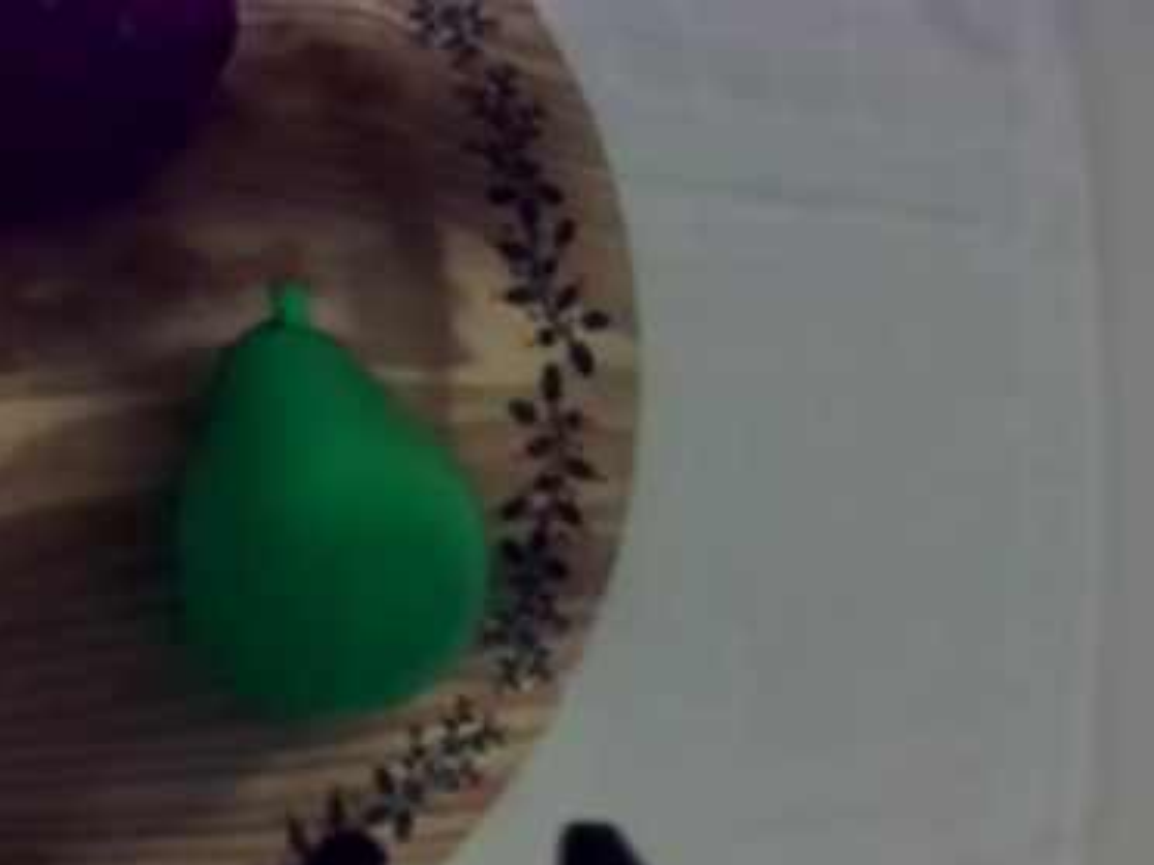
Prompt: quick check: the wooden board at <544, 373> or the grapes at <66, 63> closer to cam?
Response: grapes

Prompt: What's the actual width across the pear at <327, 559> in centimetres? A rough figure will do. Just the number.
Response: 7

